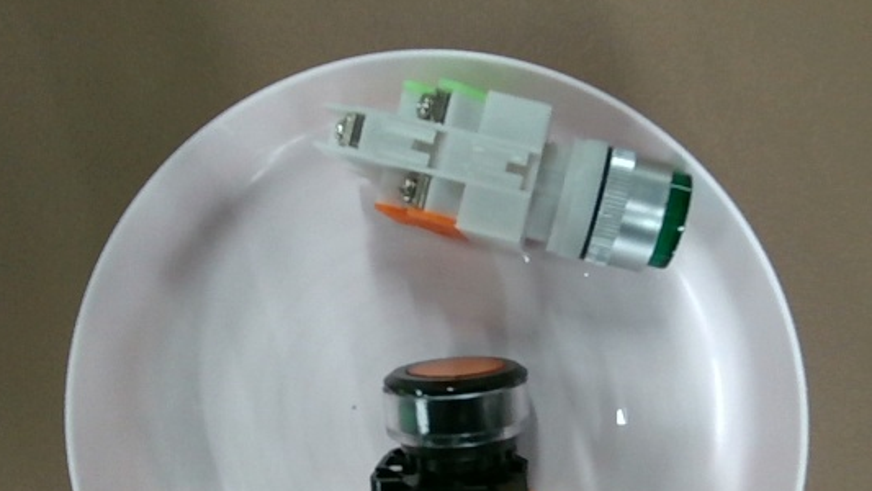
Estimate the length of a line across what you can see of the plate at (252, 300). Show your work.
Real size: about 18.3 cm
Opposite edges: (67, 386), (804, 386)
Size in the image = 804 - 67 = 737 px
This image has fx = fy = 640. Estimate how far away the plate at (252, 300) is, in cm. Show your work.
Distance from the camera = focal length * real size / size in the image = 640 * 18.3 / 737 = 15.9 cm
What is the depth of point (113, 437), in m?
0.167
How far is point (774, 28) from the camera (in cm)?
16.2
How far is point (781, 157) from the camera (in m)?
0.164
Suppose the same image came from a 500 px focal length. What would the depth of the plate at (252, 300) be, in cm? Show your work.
Distance from the camera = focal length * real size / size in the image = 500 * 18.3 / 737 = 12.4 cm
